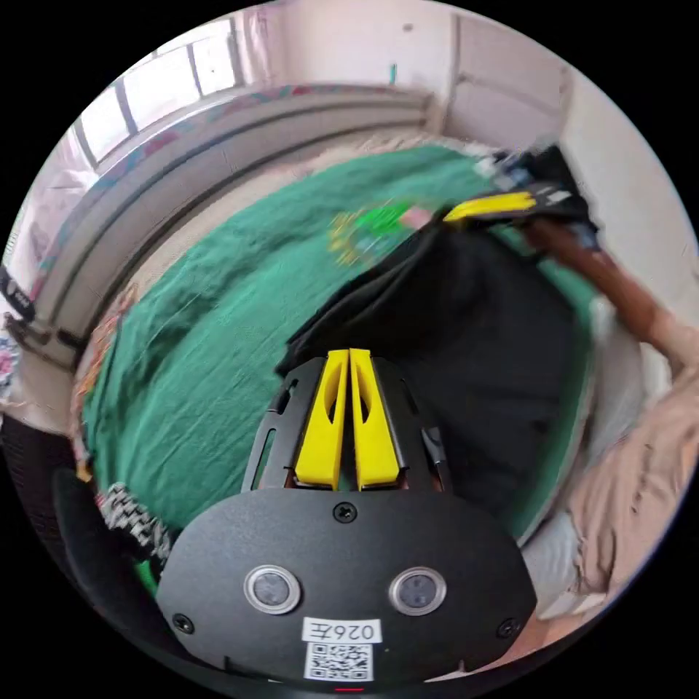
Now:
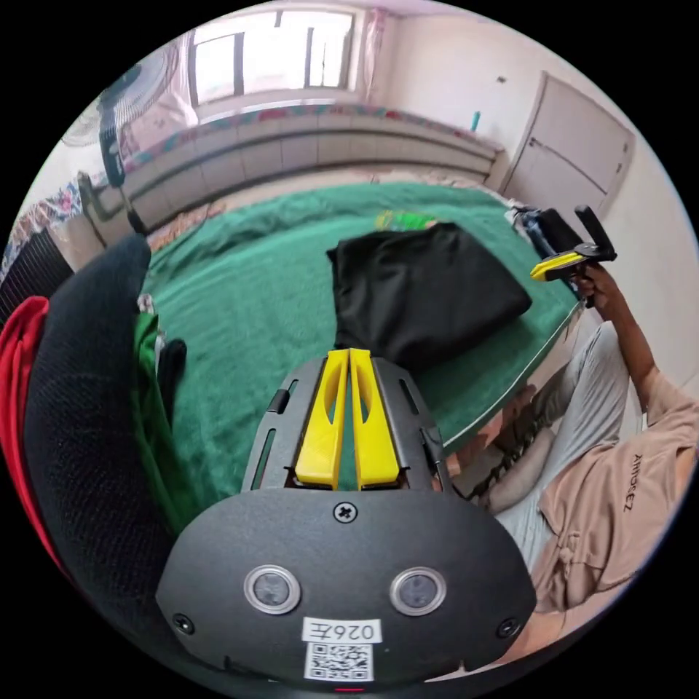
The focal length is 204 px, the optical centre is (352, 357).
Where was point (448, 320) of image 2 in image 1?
[504, 426]
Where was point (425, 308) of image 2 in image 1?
[471, 425]
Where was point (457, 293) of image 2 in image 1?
[505, 365]
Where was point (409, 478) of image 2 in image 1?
on the gripper
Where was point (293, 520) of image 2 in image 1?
on the gripper
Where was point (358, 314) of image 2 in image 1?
hidden
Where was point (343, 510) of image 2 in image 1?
on the gripper
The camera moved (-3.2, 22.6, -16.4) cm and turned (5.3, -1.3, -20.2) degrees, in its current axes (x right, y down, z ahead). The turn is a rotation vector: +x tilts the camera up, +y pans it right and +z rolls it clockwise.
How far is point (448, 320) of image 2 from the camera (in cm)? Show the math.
Match in image 1: (504, 426)
Lens distortion: too large to triangulate
Estimated depth ≈ 34.6 cm
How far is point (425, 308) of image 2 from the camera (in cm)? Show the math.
Match in image 1: (471, 425)
Lens distortion: too large to triangulate
Estimated depth ≈ 35.4 cm
